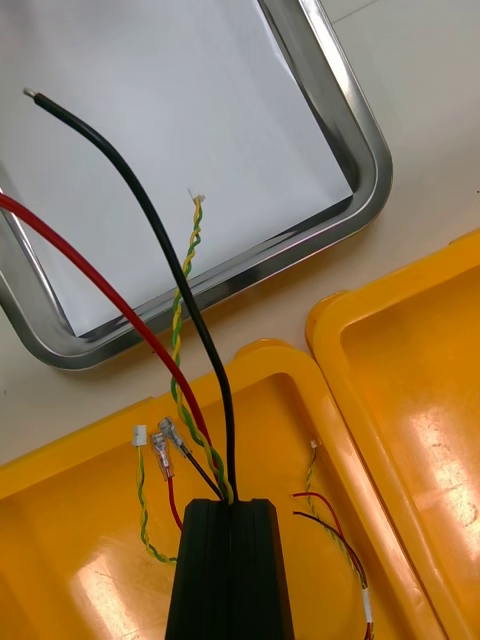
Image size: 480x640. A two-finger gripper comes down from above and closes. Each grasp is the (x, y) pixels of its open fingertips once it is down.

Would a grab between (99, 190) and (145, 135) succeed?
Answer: Yes

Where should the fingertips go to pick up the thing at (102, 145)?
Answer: [[107, 191], [148, 149]]

